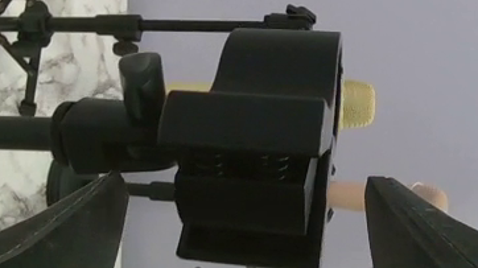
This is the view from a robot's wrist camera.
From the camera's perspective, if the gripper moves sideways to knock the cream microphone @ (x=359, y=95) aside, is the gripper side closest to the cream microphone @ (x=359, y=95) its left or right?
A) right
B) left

A)

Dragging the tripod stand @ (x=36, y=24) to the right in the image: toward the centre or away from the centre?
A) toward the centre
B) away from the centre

A)

